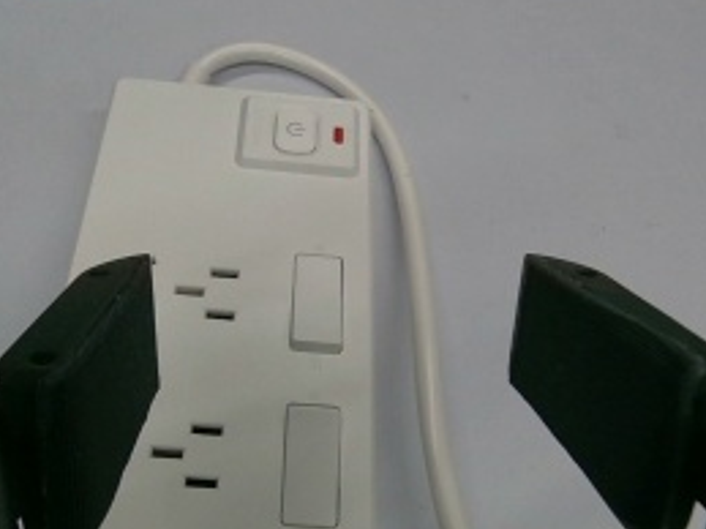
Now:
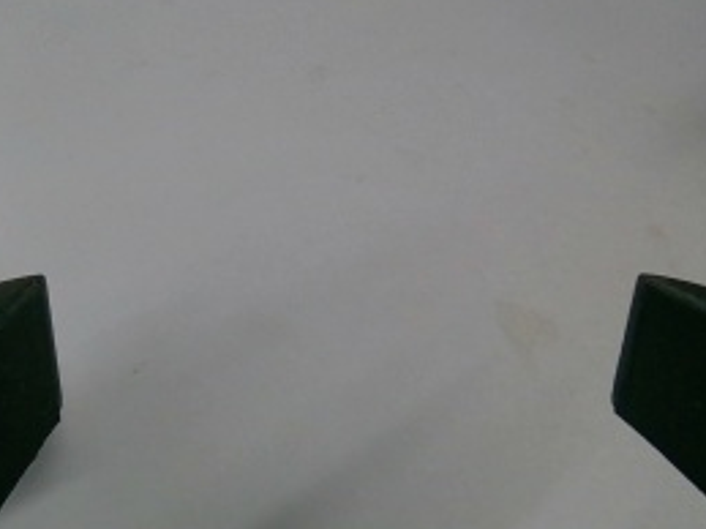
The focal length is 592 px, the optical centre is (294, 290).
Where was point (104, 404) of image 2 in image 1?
out of view
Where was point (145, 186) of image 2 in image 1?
hidden
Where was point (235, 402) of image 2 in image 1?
out of view
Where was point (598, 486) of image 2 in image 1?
out of view
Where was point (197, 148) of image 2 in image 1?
hidden
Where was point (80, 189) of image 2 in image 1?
hidden
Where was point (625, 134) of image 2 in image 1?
out of view
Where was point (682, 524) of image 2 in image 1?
out of view
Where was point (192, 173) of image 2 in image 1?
hidden
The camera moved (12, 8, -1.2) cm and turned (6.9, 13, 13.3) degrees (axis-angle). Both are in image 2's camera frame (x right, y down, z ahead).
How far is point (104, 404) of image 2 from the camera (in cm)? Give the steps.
Same point in image 1: out of view, so can't triangulate
Depth by eye ≈ 16.0 cm
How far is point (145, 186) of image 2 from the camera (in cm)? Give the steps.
Same point in image 1: hidden, so can't triangulate
Depth by eye ≈ 20.6 cm
